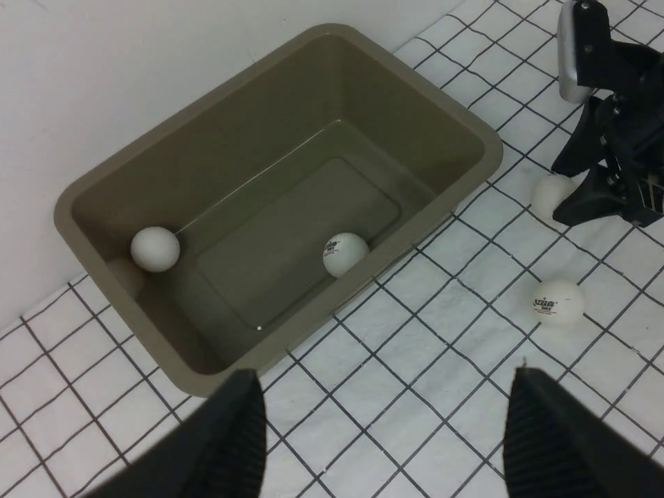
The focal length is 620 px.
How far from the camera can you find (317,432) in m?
0.476

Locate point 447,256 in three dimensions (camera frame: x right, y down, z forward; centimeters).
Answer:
(10.0, 0.6, 53.9)

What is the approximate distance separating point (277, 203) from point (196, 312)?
0.128m

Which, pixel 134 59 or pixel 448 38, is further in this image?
pixel 448 38

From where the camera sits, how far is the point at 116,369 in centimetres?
52.9

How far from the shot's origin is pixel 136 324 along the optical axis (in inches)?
17.48

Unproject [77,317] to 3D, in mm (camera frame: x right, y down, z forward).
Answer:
(-220, 60, 560)

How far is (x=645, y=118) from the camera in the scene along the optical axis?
0.407 m

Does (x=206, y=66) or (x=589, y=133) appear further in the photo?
(x=206, y=66)

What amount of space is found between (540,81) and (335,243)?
0.956 ft

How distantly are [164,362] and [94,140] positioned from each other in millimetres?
200

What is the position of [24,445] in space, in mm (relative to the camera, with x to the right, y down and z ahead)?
(-240, 154, 505)

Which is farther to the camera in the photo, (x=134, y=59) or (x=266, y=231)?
(x=266, y=231)

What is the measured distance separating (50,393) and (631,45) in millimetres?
515

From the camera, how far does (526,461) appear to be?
10.3cm

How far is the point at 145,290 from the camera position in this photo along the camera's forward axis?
1.704 feet

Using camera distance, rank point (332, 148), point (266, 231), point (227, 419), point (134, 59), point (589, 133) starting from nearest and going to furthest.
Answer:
point (227, 419), point (589, 133), point (134, 59), point (266, 231), point (332, 148)

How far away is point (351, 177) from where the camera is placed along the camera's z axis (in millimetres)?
601

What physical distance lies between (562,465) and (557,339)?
0.425 m

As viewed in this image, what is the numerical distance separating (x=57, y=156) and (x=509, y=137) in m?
0.399

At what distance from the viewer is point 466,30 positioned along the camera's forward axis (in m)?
0.688

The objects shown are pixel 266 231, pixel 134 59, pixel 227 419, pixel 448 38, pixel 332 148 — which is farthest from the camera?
pixel 448 38

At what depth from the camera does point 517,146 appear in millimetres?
593
